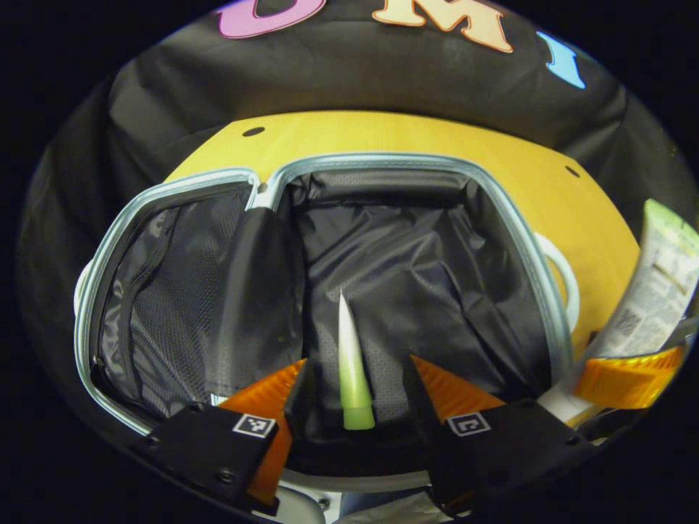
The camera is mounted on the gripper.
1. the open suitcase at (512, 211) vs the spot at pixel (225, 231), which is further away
spot at pixel (225, 231)
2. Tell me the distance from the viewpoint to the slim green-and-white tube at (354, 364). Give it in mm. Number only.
152
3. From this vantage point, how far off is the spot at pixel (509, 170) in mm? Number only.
340
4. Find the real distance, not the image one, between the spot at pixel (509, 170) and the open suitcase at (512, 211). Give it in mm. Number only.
281
